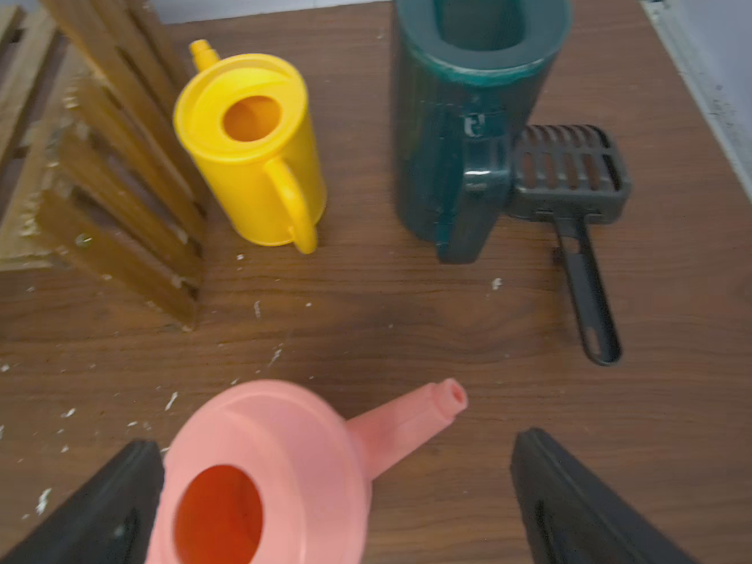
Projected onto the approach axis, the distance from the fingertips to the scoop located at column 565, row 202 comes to 22 cm.
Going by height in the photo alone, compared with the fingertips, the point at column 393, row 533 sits lower.
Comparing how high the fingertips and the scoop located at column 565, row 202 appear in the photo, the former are lower.
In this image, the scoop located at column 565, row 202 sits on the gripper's right.
